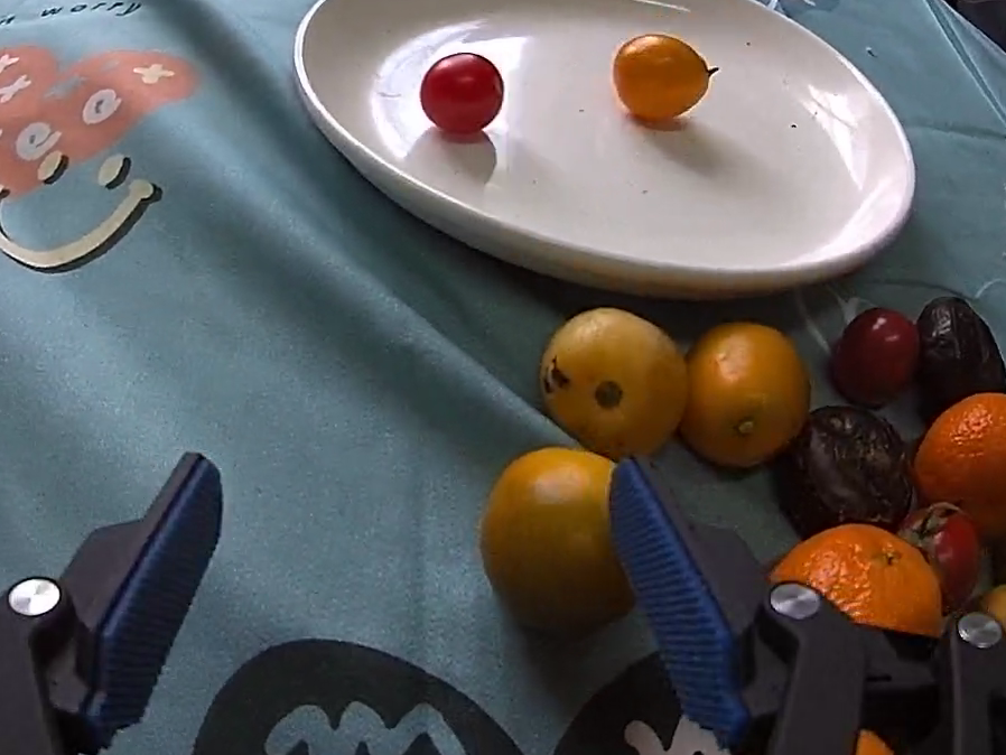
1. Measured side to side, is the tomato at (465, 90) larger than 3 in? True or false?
false
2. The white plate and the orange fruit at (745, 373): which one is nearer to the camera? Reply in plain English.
The orange fruit sits closer.
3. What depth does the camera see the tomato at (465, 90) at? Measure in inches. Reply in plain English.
Somewhere near 9.6 in.
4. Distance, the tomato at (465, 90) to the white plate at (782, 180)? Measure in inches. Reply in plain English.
That's roughly 5.2 in.
